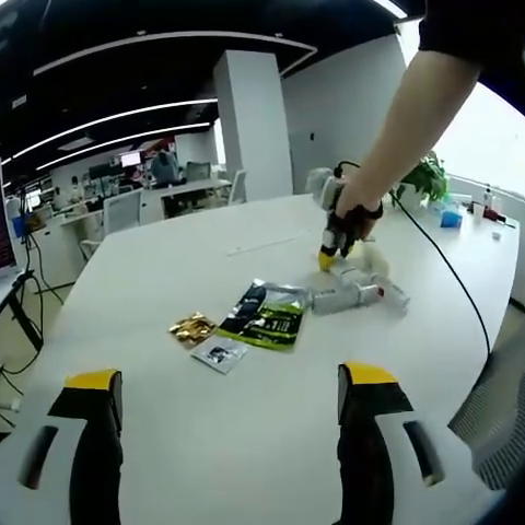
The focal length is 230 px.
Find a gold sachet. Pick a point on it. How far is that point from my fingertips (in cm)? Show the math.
Where the fingertips would meet: at (226, 352), depth ≈ 12.4 cm
Gold sachet: at (191, 328), depth ≈ 35.2 cm
Forward = object depth - fingertip depth = 35.2 - 12.4 = 22.8 cm
Right of the fingertips ≈ -5.9 cm
Down from the fingertips ≈ 5.3 cm
Straight-line distance = √(forward² + right² + down²) = √(22.8² + (-5.9)² + 5.3²) = 24.1 cm
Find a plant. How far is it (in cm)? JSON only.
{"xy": [421, 181], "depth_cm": 67.2}
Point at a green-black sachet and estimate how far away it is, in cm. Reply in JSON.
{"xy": [266, 317], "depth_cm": 35.1}
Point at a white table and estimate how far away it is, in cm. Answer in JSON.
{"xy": [205, 264], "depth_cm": 57.0}
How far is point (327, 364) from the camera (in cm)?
25.2
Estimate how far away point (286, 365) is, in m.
0.264
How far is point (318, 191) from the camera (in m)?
0.394
